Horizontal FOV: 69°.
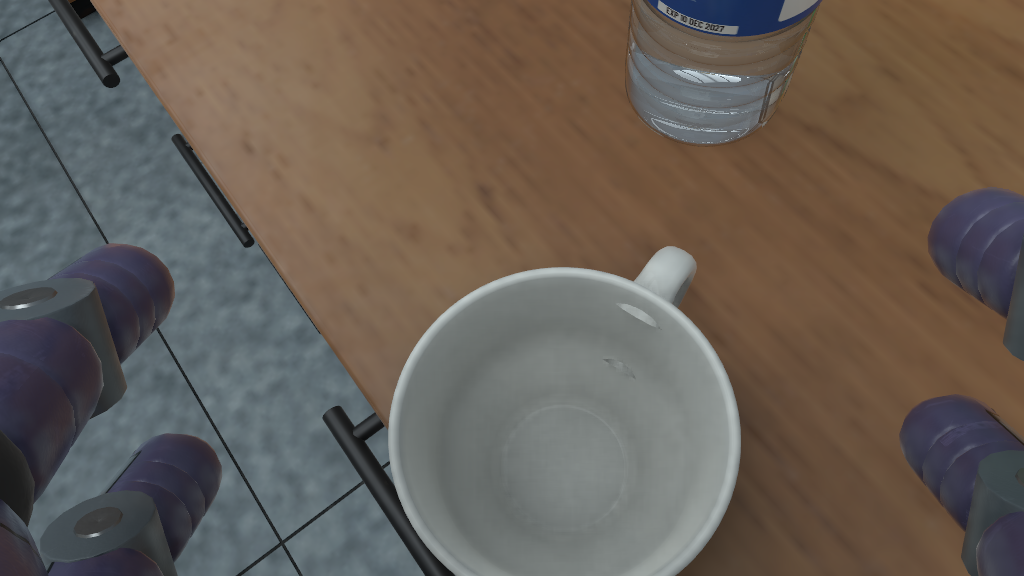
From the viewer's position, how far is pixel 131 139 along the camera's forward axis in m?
1.358

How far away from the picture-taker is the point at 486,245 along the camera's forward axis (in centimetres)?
27.9

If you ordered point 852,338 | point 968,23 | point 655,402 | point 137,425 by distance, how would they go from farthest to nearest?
point 137,425
point 968,23
point 852,338
point 655,402

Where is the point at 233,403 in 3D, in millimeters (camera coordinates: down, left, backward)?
(177, 426, -1130)

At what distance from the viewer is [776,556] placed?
0.742 feet

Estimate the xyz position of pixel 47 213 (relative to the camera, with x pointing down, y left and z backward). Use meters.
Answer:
(-0.131, 0.819, -1.303)

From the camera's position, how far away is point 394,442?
0.611ft

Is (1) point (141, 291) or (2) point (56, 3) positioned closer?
(1) point (141, 291)

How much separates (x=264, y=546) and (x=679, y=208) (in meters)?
0.948

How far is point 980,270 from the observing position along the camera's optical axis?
0.405 feet

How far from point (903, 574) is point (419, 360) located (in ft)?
0.521

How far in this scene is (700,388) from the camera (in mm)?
199

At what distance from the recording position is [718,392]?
18.8 centimetres

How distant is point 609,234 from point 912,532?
0.138 meters

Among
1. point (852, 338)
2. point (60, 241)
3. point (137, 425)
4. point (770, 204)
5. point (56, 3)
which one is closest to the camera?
point (852, 338)

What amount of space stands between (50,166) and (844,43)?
4.704ft

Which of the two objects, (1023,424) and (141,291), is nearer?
(141,291)

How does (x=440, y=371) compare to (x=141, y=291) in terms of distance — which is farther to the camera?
(x=440, y=371)

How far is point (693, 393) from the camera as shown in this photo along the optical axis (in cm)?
20.5

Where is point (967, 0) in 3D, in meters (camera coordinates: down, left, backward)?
(-0.121, -0.191, -0.310)

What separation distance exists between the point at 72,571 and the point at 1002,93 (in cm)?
33.6

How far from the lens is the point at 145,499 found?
0.460 ft

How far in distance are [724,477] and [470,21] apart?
0.758 feet
